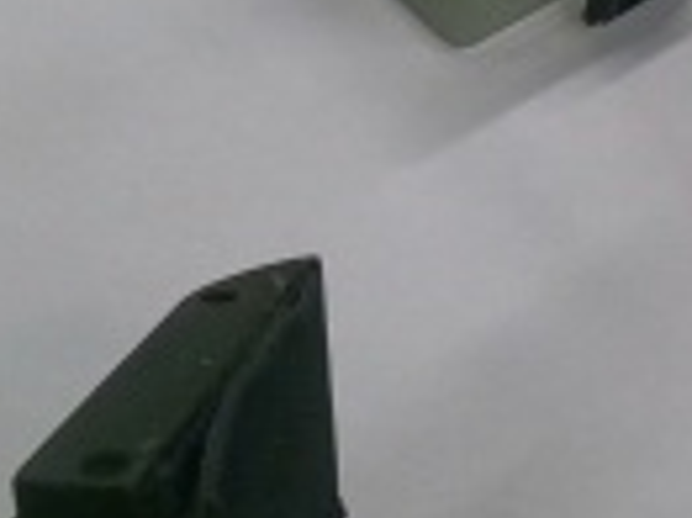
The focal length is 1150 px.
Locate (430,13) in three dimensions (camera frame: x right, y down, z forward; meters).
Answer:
(0.015, -0.040, 0.193)

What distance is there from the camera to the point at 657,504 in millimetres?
156

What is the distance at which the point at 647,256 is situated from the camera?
0.178m

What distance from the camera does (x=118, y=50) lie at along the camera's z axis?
187 millimetres

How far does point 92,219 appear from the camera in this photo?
0.559ft

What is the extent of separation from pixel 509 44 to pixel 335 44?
0.098 ft

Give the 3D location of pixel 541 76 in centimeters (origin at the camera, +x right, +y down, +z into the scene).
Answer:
(3.4, -3.1, 19.5)

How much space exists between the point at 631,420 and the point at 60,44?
0.102 metres

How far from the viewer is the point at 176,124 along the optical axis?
18.1 cm

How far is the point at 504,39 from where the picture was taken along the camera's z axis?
0.650 ft

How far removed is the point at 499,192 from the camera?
18.1 centimetres

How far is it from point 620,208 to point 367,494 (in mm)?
64

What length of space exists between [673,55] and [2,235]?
0.375 ft

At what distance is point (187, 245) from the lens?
6.69 inches

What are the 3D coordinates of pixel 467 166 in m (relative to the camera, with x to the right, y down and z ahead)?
(0.020, -0.015, 0.183)

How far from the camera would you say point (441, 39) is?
0.196 meters
